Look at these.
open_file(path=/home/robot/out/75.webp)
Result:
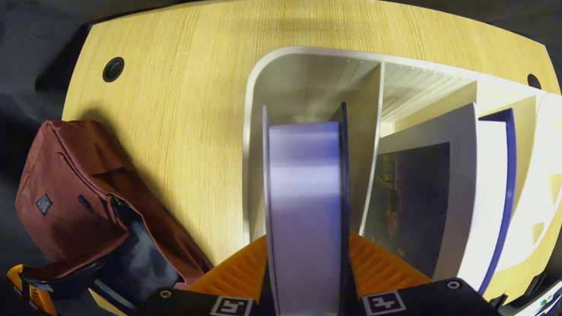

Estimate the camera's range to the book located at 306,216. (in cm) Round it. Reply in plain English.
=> The book located at 306,216 has a depth from the camera of 11 cm.
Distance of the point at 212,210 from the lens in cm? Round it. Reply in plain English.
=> The depth at the point at 212,210 is 34 cm.
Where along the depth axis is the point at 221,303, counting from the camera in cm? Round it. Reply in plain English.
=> The point at 221,303 has a depth from the camera of 7 cm.
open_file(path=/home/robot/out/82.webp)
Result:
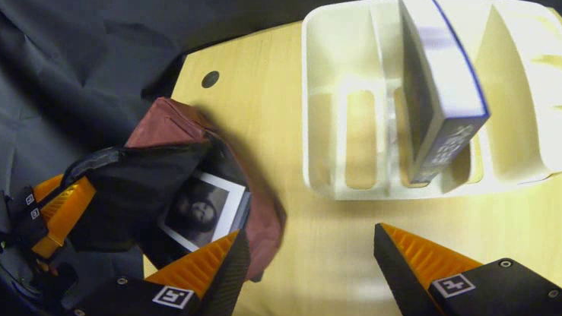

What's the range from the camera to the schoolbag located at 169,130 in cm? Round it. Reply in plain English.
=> Seen from the camera, the schoolbag located at 169,130 lies at a depth of 42 cm.
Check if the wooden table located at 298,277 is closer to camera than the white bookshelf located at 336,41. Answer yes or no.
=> No
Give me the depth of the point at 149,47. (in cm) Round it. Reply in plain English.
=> Seen from the camera, the point at 149,47 lies at a depth of 59 cm.
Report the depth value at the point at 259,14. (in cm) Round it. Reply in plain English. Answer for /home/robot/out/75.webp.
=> Relative to the camera, the point at 259,14 sits at a depth of 34 cm.
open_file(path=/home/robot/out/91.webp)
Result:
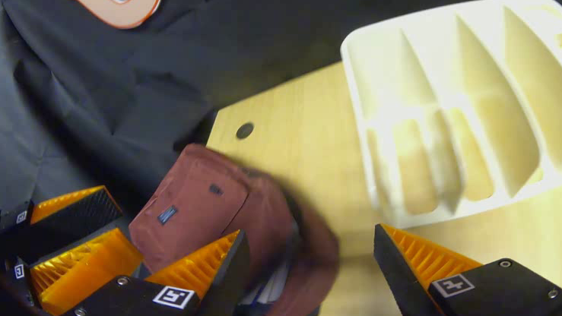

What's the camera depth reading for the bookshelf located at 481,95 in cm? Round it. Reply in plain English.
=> The distance from the camera to the bookshelf located at 481,95 comes out to 29 cm.
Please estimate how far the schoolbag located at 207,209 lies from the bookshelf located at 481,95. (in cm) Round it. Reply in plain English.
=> distance from the schoolbag located at 207,209 to the bookshelf located at 481,95 is roughly 49 cm
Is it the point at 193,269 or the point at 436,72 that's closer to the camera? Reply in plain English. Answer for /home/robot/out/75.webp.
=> Checking the point at 193,269 against the point at 436,72, the one with less depth is the point at 436,72.
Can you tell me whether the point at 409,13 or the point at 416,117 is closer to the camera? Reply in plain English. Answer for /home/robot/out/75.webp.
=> Measured from the camera, the closer of the point at 409,13 and the point at 416,117 is the point at 416,117.
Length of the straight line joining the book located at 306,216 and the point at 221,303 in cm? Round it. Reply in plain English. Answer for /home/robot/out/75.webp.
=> distance from the book located at 306,216 to the point at 221,303 is roughly 6 cm
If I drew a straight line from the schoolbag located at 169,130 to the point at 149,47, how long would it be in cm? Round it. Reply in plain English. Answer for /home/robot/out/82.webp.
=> Going straight from the schoolbag located at 169,130 to the point at 149,47 covers 40 cm.
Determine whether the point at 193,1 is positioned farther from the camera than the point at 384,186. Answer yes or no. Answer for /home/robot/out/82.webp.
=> Yes
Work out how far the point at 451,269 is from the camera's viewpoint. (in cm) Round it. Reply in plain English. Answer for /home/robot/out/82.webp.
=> The photo places the point at 451,269 at a depth of 8 cm.
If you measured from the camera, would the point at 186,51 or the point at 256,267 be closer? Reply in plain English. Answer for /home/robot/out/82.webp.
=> Of the point at 186,51 and the point at 256,267, nearest the camera position is the point at 256,267.
